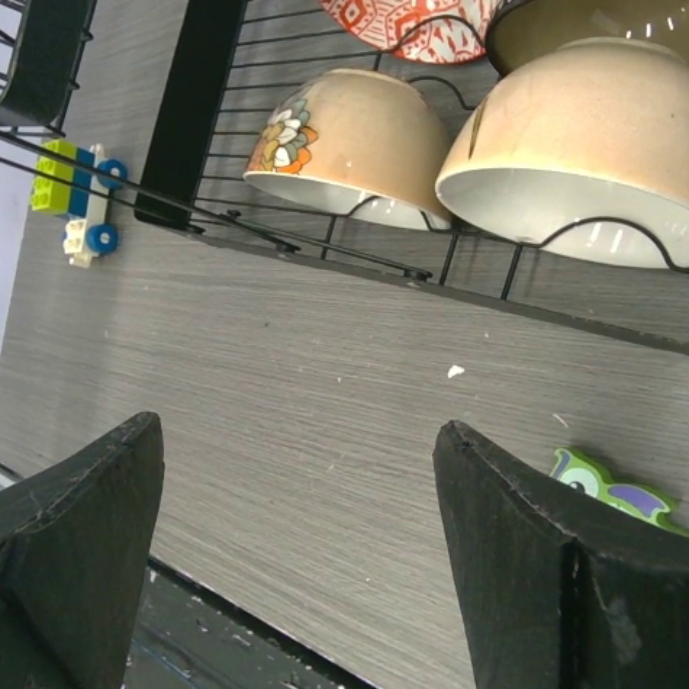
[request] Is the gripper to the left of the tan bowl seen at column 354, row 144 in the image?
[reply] yes
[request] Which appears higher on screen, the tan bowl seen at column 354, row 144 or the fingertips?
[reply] The tan bowl seen at column 354, row 144 is higher in the picture.
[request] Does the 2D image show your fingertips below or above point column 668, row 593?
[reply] The fingertips appear above point column 668, row 593 in the 2D image.
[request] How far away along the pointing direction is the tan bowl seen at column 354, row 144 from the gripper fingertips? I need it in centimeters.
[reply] 17.5cm along the approach axis.
